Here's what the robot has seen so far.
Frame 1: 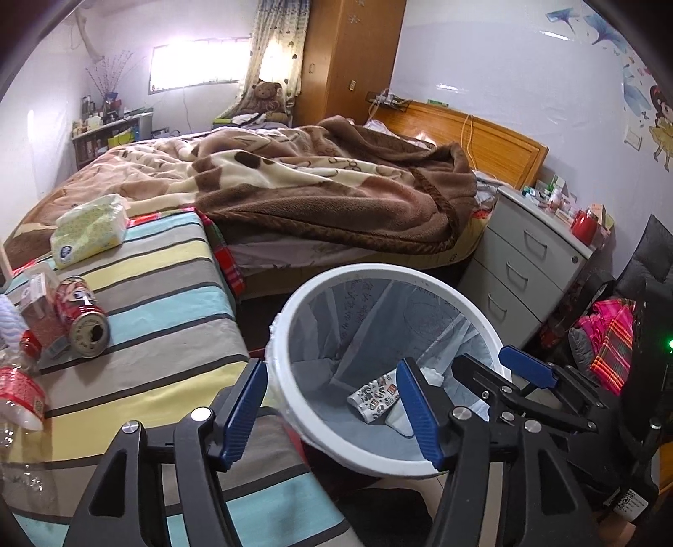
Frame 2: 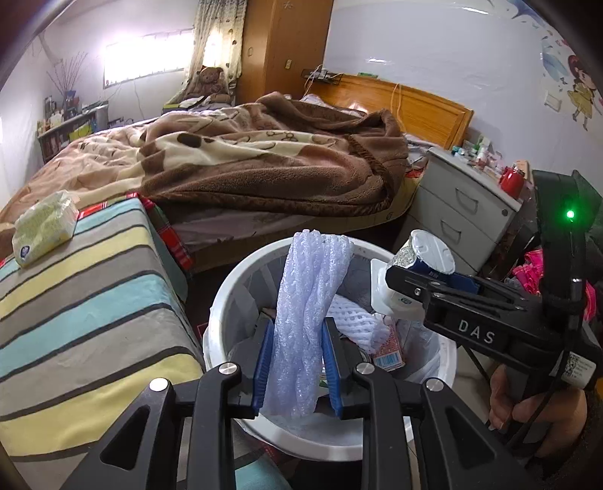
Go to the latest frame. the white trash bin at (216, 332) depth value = 6.8 in
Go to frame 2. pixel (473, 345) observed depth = 3.3 in
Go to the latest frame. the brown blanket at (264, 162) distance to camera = 23.4 in
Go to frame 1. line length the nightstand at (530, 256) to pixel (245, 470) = 35.7 in
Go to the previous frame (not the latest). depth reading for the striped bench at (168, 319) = 8.4 in
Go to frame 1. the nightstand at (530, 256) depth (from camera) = 26.0 in
